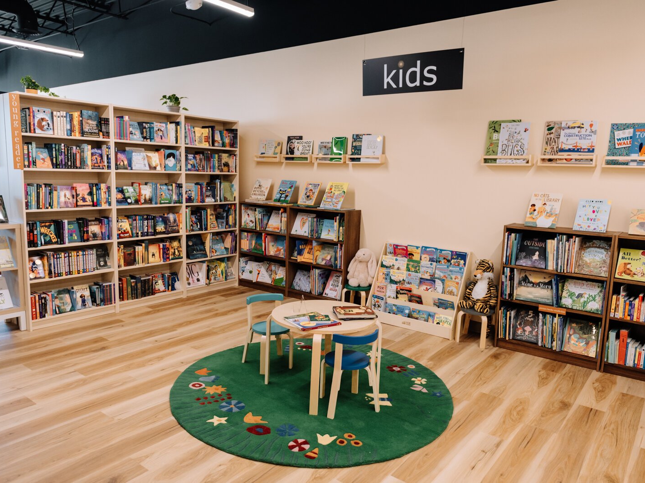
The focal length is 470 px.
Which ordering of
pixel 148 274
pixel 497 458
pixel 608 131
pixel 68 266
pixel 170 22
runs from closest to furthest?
pixel 497 458 → pixel 608 131 → pixel 68 266 → pixel 148 274 → pixel 170 22

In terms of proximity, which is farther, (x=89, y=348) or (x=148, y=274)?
(x=148, y=274)

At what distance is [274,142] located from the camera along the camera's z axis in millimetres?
6548

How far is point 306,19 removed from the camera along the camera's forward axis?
6.16 meters

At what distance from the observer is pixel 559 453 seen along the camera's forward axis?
115 inches

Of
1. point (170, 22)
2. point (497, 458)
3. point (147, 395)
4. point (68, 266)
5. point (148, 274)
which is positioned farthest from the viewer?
point (170, 22)

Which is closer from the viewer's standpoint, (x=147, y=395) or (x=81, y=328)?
(x=147, y=395)

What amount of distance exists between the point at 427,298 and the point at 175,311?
2.97 meters

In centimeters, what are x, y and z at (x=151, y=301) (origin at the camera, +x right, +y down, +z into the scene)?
(-218, 76, 593)

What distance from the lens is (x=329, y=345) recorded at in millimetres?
3875

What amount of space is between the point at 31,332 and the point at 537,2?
5.99 m

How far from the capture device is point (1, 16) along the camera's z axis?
986cm

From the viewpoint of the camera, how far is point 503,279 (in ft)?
14.9

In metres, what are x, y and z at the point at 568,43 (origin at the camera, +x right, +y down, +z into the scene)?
(2.30, -1.85, 4.36)

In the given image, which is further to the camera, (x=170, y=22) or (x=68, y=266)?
(x=170, y=22)

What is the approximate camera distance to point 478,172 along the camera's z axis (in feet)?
16.3

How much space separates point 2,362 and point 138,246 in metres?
2.01

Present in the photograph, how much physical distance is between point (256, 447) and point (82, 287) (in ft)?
11.3

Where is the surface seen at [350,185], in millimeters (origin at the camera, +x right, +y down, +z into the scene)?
(355, -718, 5997)

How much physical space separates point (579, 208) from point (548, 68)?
1374 mm

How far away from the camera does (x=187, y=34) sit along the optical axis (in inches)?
298

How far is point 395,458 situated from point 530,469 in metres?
0.80

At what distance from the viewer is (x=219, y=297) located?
625cm
